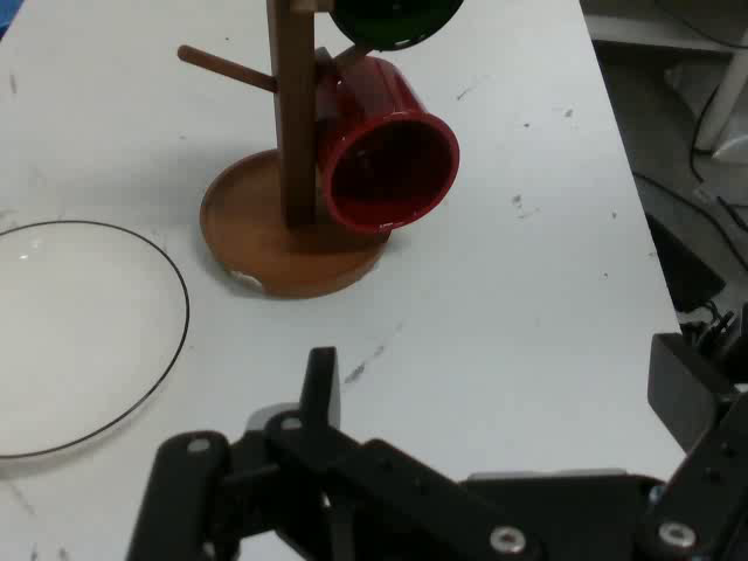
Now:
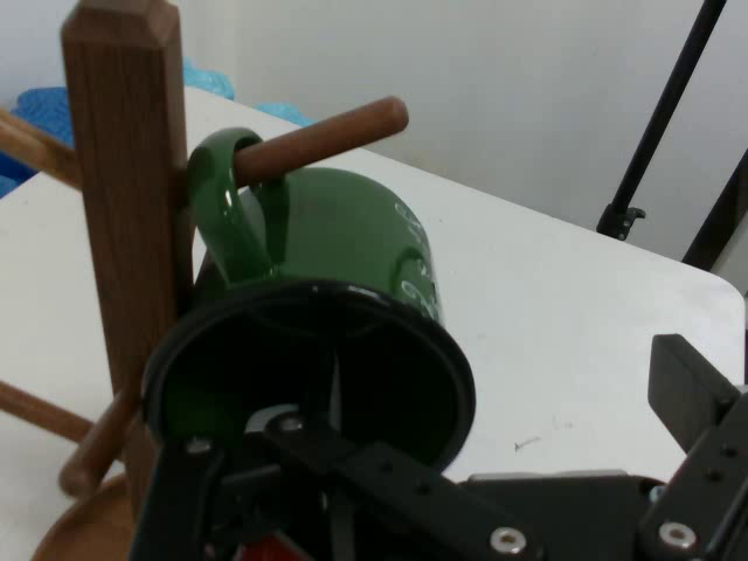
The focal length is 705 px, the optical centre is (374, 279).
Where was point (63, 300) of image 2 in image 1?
[100, 106]
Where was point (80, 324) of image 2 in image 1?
[124, 116]
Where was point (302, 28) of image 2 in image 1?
out of view
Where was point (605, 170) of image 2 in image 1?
out of view
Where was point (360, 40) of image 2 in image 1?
out of view
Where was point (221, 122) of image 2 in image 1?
out of view
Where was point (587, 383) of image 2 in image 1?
[485, 57]
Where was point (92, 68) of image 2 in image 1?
out of view
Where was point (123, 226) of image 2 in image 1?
out of view
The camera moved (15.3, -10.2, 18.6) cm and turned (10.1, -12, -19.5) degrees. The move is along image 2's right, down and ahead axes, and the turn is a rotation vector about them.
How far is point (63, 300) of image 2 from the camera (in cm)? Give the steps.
In image 1: (100, 106)
Lens distortion: small
Corrected for the turn = (100, 106) rotated by (-10.1, 12, 19.5) degrees = (309, 186)
Shift in x = 309 - 63 = 246 px
Pixels from centre = 309 - 374 = -65 px
Depth = (focal length * move right - pixels from centre * move ahead) / shift = (705 * 15.3 - (-65) * 18.6) / 246 = (10786.5 - (-1209)) / 246 = 11995.5 / 246 = 48.8 cm
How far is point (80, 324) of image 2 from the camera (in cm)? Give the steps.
In image 1: (124, 116)
Lens distortion: small
Corrected for the turn = (124, 116) rotated by (-10.1, 12, 19.5) degrees = (326, 201)
Shift in x = 326 - 80 = 246 px
Pixels from centre = 326 - 374 = -48 px
Depth = (focal length * move right - pixels from centre * move ahead) / shift = (705 * 15.3 - (-48) * 18.6) / 246 = (10786.5 - (-892.8)) / 246 = 11679.3 / 246 = 47.5 cm
